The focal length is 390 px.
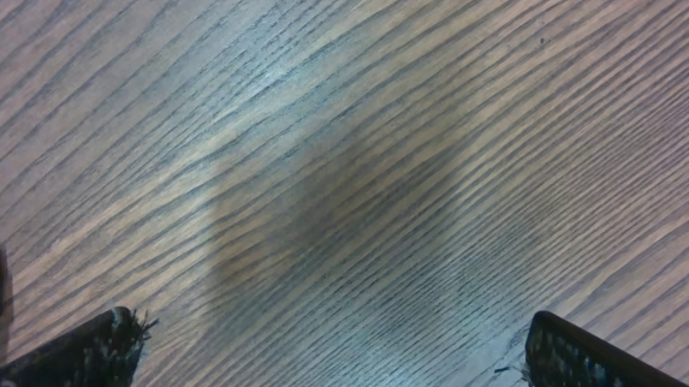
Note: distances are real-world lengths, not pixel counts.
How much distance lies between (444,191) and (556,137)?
5.7cm

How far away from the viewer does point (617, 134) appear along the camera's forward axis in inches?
7.14

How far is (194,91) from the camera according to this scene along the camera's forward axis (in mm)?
171

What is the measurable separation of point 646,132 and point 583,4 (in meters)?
0.066

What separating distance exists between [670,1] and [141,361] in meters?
0.296

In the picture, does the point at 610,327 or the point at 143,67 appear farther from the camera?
the point at 610,327

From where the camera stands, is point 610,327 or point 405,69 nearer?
point 405,69

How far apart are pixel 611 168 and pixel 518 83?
6.1 cm

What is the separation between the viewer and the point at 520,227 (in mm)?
186

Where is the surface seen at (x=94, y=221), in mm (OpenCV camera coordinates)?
(-115, 13, 176)

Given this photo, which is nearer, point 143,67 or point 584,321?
point 143,67

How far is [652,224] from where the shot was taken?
0.618ft

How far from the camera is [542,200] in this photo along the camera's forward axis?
184 mm

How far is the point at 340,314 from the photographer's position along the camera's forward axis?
0.616 feet

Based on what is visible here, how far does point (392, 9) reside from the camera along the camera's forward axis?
170 millimetres

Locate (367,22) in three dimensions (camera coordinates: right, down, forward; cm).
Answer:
(1.0, -7.5, 17.0)

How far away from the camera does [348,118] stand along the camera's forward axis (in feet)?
0.575

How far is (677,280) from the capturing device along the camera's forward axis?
0.193 m

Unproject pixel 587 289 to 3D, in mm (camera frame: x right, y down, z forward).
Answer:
(119, 47, 191)

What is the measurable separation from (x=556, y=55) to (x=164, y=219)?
193 millimetres

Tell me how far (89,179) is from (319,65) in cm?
11.6
